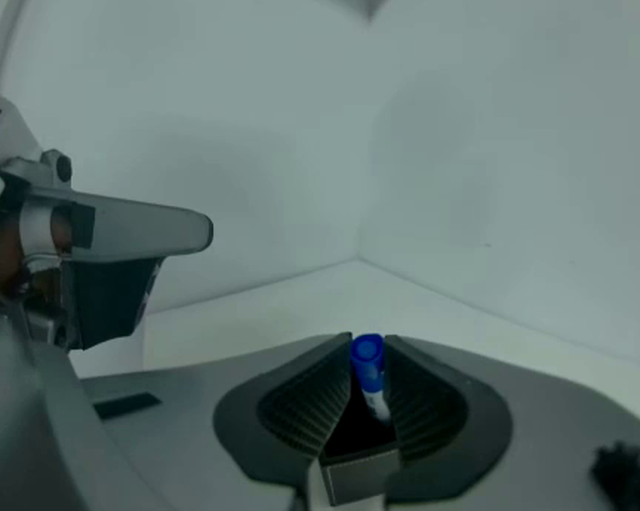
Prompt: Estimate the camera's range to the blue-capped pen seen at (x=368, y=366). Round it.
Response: 11 cm

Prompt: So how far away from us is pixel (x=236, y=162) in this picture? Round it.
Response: 49 cm

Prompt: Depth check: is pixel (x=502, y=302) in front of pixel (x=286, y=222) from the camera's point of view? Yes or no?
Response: yes

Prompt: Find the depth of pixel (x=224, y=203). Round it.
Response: 51 cm

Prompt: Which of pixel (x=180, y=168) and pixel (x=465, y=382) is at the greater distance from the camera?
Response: pixel (x=180, y=168)

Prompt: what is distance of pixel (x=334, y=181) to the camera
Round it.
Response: 64 cm

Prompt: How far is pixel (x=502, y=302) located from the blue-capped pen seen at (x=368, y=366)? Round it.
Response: 45 cm

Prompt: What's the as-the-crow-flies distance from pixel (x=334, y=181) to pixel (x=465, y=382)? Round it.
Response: 63 cm

